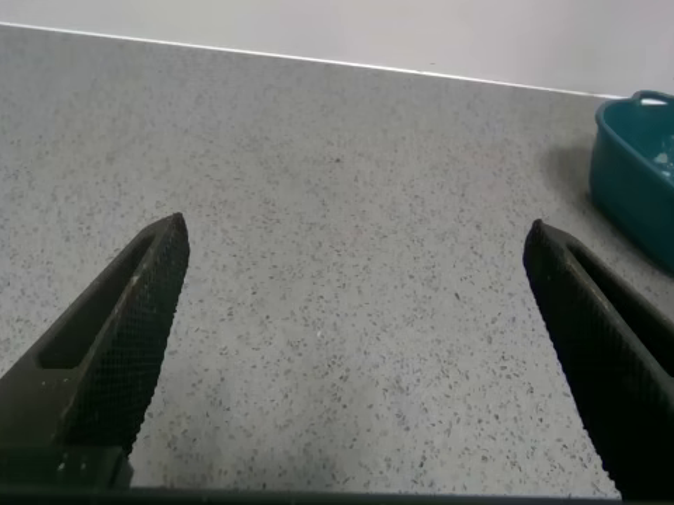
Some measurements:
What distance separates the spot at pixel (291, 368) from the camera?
approximately 288 mm
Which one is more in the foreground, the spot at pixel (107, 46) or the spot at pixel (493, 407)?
the spot at pixel (493, 407)
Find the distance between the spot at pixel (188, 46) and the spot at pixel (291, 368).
approximately 491 mm
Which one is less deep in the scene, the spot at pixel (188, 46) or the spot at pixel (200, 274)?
the spot at pixel (200, 274)
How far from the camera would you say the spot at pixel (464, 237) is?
approximately 398 mm
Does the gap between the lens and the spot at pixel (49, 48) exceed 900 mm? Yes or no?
no
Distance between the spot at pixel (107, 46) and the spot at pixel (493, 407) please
approximately 599 mm
